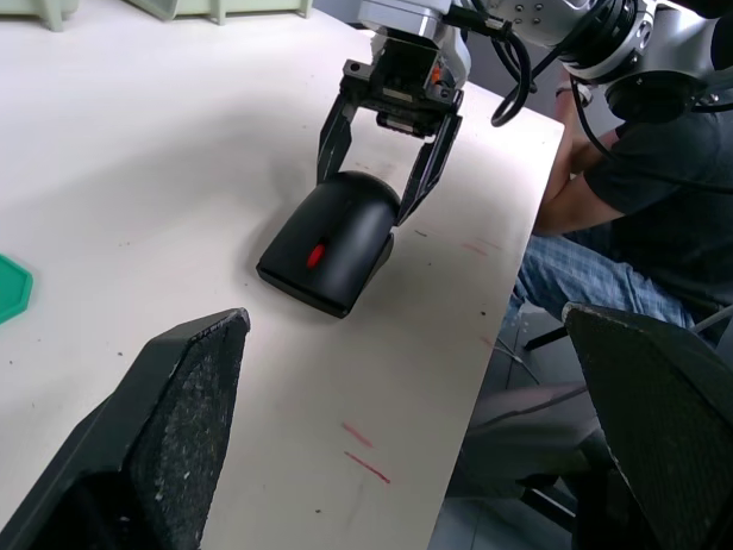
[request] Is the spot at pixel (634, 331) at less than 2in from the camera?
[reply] No.
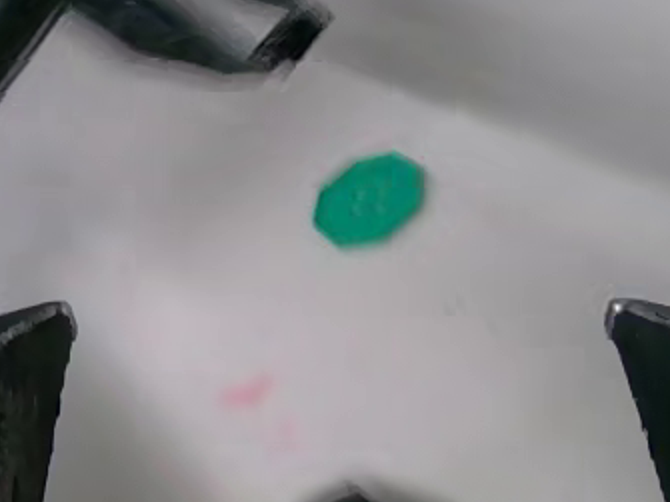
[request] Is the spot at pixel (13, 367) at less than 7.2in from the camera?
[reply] Yes.
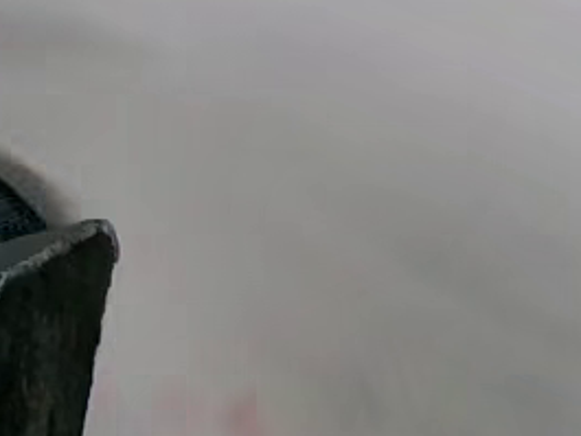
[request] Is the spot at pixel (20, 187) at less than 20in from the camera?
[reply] Yes.
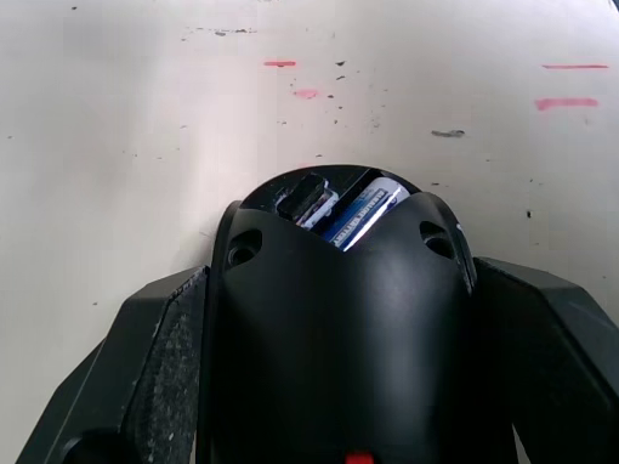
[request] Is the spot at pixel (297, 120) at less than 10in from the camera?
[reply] Yes.
